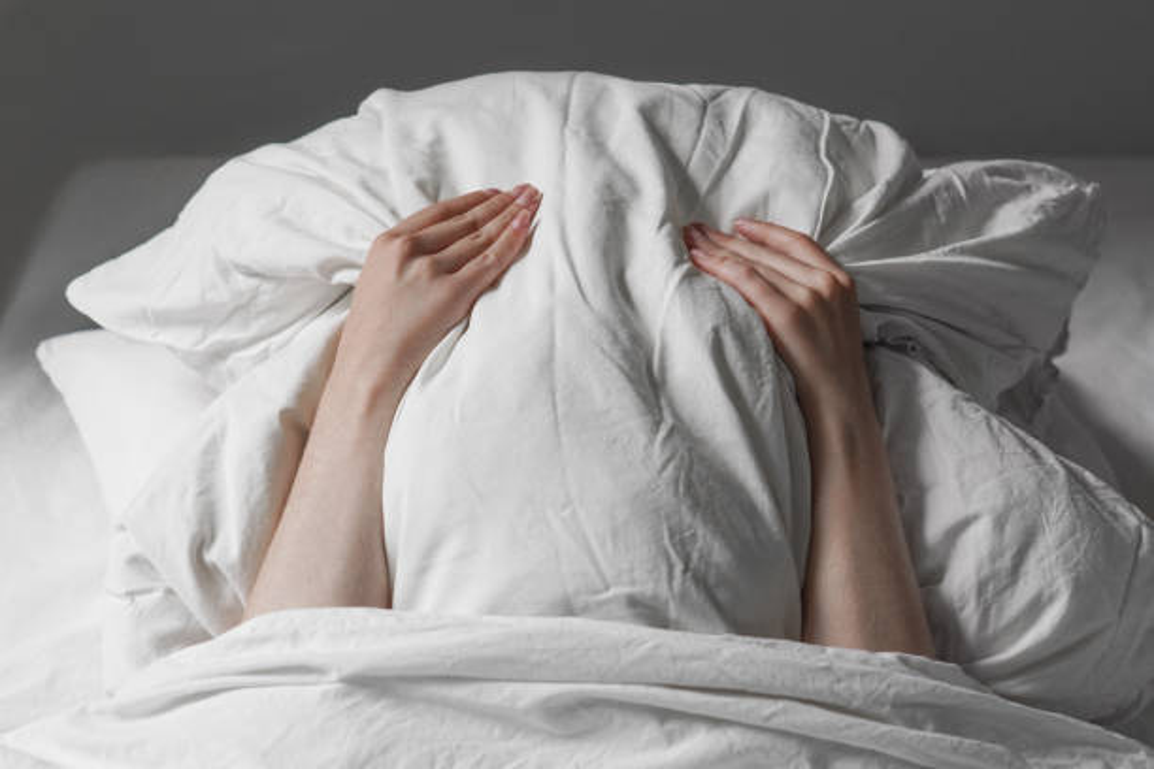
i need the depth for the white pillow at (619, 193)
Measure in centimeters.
The camera is 173.7 cm from the white pillow at (619, 193).
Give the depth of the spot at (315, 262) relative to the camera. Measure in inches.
About 69.8 in from the camera.
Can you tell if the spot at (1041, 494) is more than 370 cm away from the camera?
no
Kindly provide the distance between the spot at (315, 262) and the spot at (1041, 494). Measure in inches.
Roughly 19.8 in.
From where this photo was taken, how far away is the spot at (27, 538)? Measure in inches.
Roughly 77.5 in from the viewpoint.
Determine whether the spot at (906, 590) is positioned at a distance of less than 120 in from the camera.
yes
